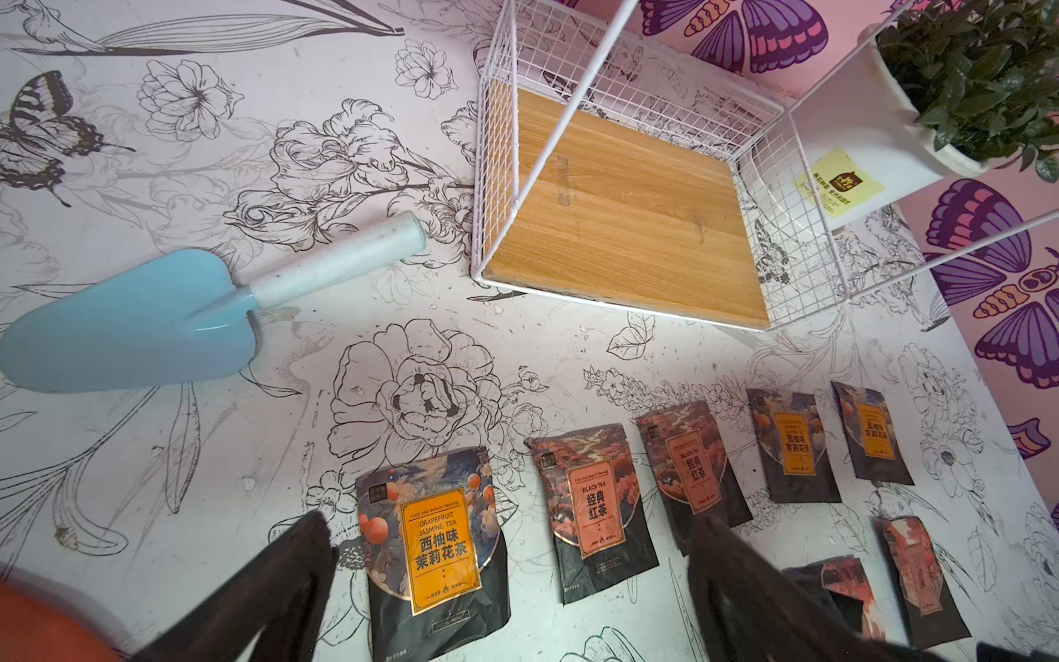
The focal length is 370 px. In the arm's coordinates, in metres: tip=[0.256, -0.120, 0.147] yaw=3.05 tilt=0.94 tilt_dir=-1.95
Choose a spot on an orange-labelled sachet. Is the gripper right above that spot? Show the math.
Orange-labelled sachet: pixel (439, 550)
Spot straight below the gripper: (428, 517)
Offset right in the image ≈ 0.007 m
Offset up in the image ≈ -0.015 m
Image right, in the arm's axes = (cos(yaw), sin(yaw)) = (cos(3.05), sin(3.05)) = (-0.996, 0.091)
Image up, in the arm's axes = (-sin(yaw), cos(yaw)) = (-0.091, -0.996)
Move = offset right * image right + offset up * image up = 0.007 * (-0.996, 0.091) + (-0.015) * (-0.091, -0.996) = (-0.006, 0.016) m
Goal = tip + move = (0.256, -0.120) + (-0.006, 0.016) = (0.250, -0.104) m
Length of the move = sqrt((-0.006)^2 + 0.016^2) = 0.017 m
Lined up (within 0.02 m)? 0.017 < 0.02, so yes
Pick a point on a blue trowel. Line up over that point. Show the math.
Blue trowel: pixel (133, 320)
Spot straight below the gripper: (428, 517)
Offset right in the image ≈ -0.157 m
Offset up in the image ≈ 0.086 m
Image right, in the arm's axes = (cos(yaw), sin(yaw)) = (cos(3.05), sin(3.05)) = (-0.996, 0.091)
Image up, in the arm's axes = (-sin(yaw), cos(yaw)) = (-0.091, -0.996)
Move = offset right * image right + offset up * image up = -0.157 * (-0.996, 0.091) + 0.086 * (-0.091, -0.996) = (0.149, -0.100) m
Goal = tip + move = (0.256, -0.120) + (0.149, -0.100) = (0.405, -0.220) m
Length of the move = sqrt(0.149^2 + (-0.100)^2) = 0.179 m
Lined up to begin with (within 0.02 m)? 0.179 >= 0.02, so no
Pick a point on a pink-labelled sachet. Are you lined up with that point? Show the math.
Pink-labelled sachet: pixel (595, 509)
Spot straight below the gripper: (428, 517)
Offset right in the image ≈ 0.109 m
Offset up in the image ≈ 0.003 m
Image right, in the arm's axes = (cos(yaw), sin(yaw)) = (cos(3.05), sin(3.05)) = (-0.996, 0.091)
Image up, in the arm's axes = (-sin(yaw), cos(yaw)) = (-0.091, -0.996)
Move = offset right * image right + offset up * image up = 0.109 * (-0.996, 0.091) + 0.003 * (-0.091, -0.996) = (-0.109, 0.007) m
Goal = tip + move = (0.256, -0.120) + (-0.109, 0.007) = (0.147, -0.113) m
Length of the move = sqrt((-0.109)^2 + 0.007^2) = 0.109 m
Lined up (within 0.02 m)? 0.109 >= 0.02, so no
